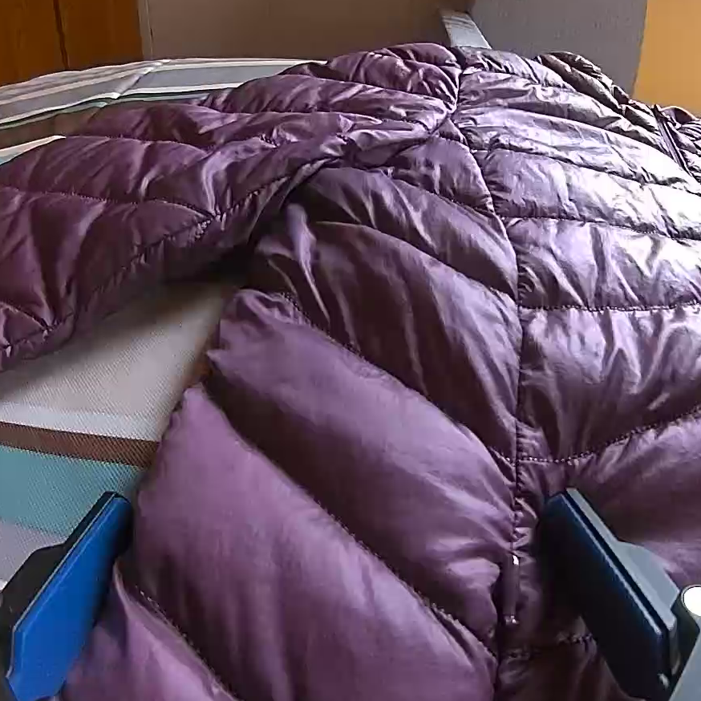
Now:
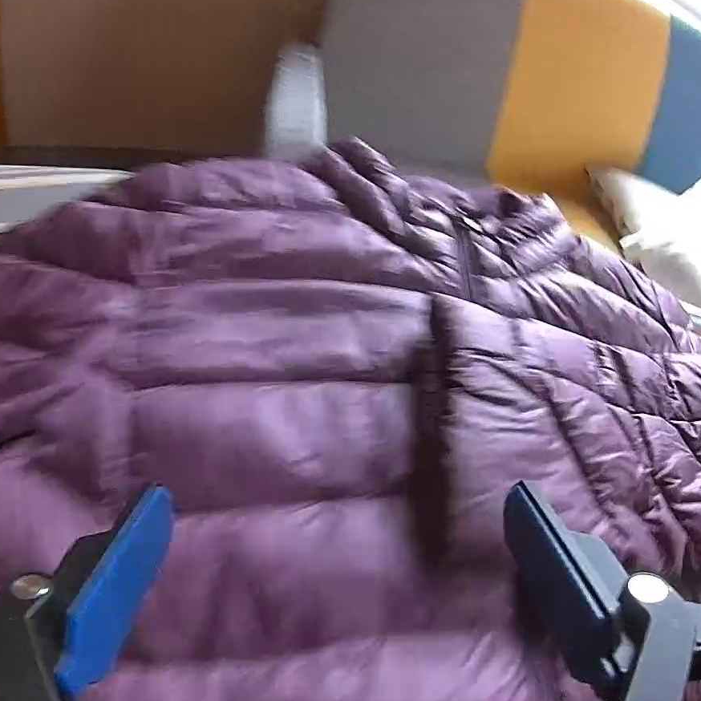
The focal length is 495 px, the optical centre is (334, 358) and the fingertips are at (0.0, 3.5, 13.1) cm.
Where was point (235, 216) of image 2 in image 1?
[502, 76]
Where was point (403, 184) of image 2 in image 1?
[612, 82]
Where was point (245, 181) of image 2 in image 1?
[500, 60]
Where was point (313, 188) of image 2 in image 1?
[548, 73]
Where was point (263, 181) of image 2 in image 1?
[512, 63]
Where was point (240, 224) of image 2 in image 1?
[508, 81]
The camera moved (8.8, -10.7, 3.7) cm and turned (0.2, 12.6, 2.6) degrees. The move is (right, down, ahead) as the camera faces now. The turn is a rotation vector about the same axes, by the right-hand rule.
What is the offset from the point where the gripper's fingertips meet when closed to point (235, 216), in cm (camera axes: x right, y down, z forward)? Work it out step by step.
In image 1: (502, 76)
Lens distortion: too large to triangulate
Depth by eye: about 23.9 cm
Right of the camera: about -5.0 cm
Down from the camera: about -7.1 cm
Offset = (right, down, depth) - fingertips = (-5.0, -7.1, 23.9) - (0.0, 3.5, 13.1) = (-5.0, -10.6, 10.8) cm
Between the fingers? no
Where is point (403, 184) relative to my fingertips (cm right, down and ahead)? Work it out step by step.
In image 1: (612, 82)
Lens distortion: too large to triangulate
Depth by eye: about 28.2 cm
Right of the camera: about 4.2 cm
Down from the camera: about -10.4 cm
Offset = (right, down, depth) - fingertips = (4.2, -10.4, 28.2) - (0.0, 3.5, 13.1) = (4.2, -13.9, 15.1) cm
Between the fingers? no
